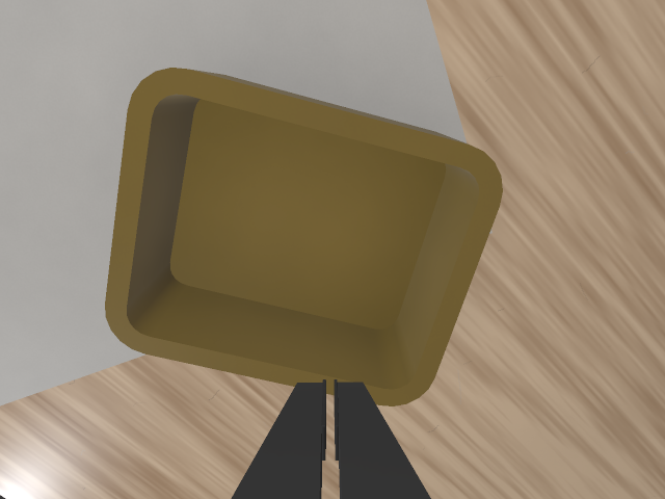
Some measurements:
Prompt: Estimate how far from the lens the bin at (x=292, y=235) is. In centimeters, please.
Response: 21.0cm

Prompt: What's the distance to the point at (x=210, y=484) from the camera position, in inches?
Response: 10.2in

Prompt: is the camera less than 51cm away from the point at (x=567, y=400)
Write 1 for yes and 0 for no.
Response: 1

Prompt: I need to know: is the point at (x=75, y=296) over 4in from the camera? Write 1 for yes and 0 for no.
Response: 1

